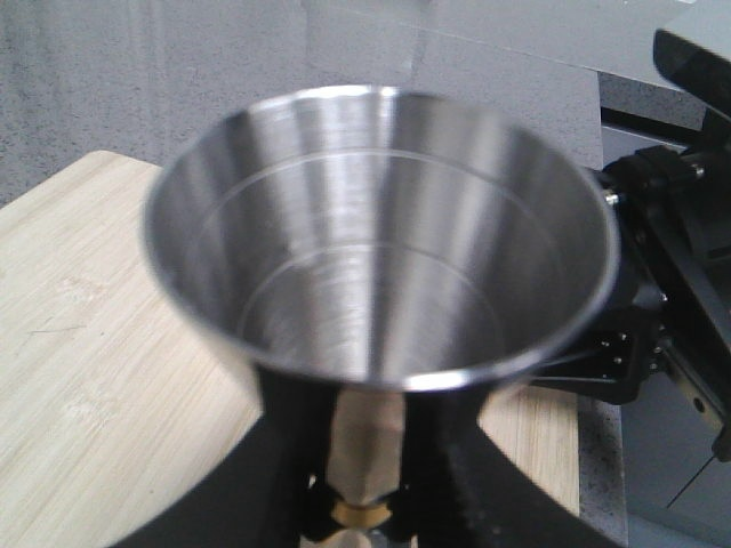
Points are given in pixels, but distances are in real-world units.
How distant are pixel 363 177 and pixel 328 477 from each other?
5.1 centimetres

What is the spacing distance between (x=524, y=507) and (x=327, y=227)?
0.058 m

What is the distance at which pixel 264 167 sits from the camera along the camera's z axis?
3.67 inches

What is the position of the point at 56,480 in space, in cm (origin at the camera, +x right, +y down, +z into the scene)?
(-9.5, 7.0, 17.5)

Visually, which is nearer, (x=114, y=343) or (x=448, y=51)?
(x=114, y=343)

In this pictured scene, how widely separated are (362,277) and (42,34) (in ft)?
1.702

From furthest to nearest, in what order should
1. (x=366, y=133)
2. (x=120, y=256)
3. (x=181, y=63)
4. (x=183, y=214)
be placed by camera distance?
(x=181, y=63), (x=120, y=256), (x=366, y=133), (x=183, y=214)

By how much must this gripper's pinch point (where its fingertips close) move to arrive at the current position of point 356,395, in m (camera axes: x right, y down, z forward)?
(-0.001, -0.018, -0.056)

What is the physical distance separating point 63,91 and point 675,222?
1.355 feet

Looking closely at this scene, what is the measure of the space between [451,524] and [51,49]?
53.2cm

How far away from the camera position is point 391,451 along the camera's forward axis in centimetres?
7.4

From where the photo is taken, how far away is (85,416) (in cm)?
19.3

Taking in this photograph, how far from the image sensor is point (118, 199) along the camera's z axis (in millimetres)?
292

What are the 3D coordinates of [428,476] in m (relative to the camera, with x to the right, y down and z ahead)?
(0.009, 0.031, 0.079)

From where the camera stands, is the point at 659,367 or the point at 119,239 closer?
the point at 659,367

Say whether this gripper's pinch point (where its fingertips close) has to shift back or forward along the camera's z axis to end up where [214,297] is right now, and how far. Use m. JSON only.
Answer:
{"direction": "back", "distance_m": 0.030}

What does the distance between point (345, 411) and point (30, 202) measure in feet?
0.888

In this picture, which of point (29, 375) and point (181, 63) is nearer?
point (29, 375)

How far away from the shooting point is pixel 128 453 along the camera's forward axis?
0.185m

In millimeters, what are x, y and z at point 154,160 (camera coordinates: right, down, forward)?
(-135, -58, 363)

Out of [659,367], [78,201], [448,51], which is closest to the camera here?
[659,367]

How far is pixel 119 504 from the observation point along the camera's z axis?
0.565 feet

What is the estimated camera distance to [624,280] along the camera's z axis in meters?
0.181

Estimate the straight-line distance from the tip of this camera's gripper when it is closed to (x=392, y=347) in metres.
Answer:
0.014

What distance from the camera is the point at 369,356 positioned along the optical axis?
0.388ft

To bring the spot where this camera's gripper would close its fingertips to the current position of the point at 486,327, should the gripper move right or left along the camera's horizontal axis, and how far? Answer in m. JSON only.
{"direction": "right", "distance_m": 0.023}

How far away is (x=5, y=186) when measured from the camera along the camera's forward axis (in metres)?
0.318
